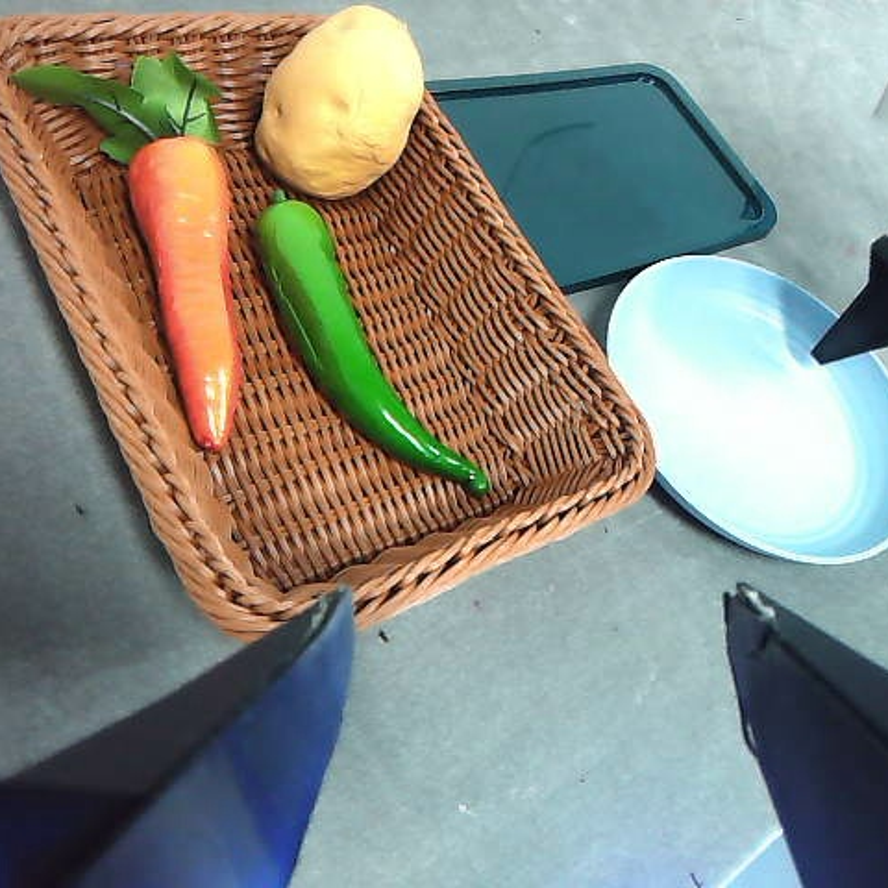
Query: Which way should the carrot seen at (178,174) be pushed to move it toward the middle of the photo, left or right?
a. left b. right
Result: b
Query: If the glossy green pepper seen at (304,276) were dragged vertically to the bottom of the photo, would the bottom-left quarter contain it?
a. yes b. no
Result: a
